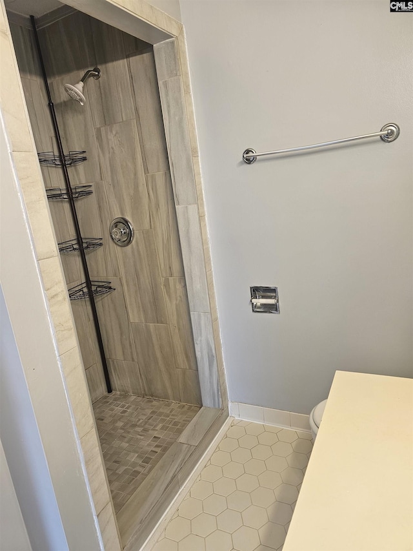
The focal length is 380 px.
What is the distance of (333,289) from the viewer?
174cm

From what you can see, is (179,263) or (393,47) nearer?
(393,47)

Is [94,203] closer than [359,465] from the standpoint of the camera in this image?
No

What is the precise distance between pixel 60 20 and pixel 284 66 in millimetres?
1322

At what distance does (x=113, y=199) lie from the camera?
7.11 ft

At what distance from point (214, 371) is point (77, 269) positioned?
41.5 inches

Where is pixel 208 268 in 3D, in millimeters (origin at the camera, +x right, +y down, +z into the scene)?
(8, -37, 1977)

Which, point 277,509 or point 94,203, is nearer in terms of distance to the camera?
point 277,509

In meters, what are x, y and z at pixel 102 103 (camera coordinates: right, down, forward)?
(-0.57, -0.93, 2.05)

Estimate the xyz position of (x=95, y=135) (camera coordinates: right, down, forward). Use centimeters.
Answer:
(-62, -78, 212)

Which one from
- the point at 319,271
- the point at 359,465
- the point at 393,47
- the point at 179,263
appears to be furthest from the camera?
the point at 179,263

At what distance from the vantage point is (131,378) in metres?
2.47

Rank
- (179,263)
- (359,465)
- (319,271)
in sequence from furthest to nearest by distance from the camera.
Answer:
(179,263), (319,271), (359,465)

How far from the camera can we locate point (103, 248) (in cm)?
231

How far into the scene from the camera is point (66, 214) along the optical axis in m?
2.29

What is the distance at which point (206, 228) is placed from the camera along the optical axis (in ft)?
6.44

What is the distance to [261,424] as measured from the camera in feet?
6.98

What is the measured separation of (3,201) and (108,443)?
61.0 inches

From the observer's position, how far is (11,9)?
191cm

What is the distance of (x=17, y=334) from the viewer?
97cm

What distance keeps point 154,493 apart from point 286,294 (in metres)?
1.06

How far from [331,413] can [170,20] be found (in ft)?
5.52

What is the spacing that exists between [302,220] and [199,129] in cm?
67
